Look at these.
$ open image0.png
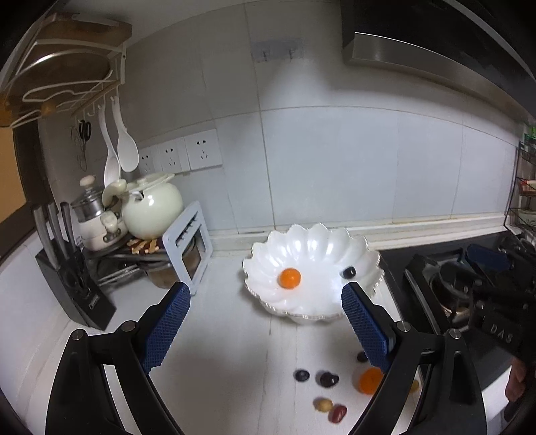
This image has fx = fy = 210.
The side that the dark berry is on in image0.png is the right.
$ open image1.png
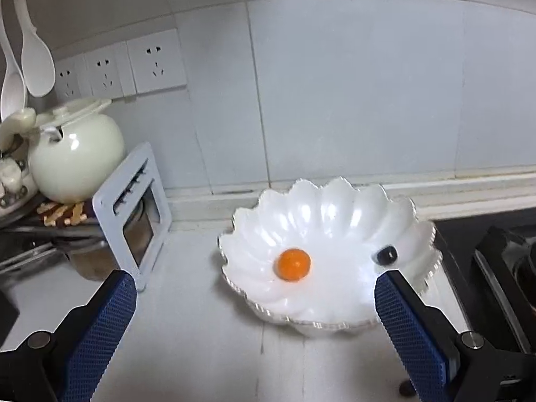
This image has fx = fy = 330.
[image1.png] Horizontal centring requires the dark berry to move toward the left.
